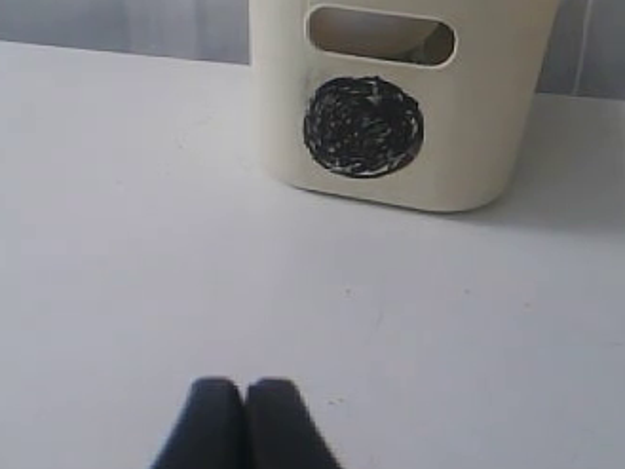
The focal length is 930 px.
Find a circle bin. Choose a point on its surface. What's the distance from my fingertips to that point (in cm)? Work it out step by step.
Where the fingertips would meet: pixel (243, 446), depth ≈ 12.0 cm
Circle bin: pixel (409, 69), depth ≈ 55.0 cm
Ahead = object depth − fingertip depth = 55.0 − 12.0 = 43.0 cm
Right of the fingertips ≈ 10.4 cm
Down from the fingertips ≈ -10.7 cm
Total distance = √(ahead² + right² + down²) = √(43.0² + 10.4² + (-10.7)²) = 45.5 cm
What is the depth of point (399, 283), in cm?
52.1
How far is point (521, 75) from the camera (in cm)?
56.7
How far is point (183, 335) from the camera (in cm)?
47.2
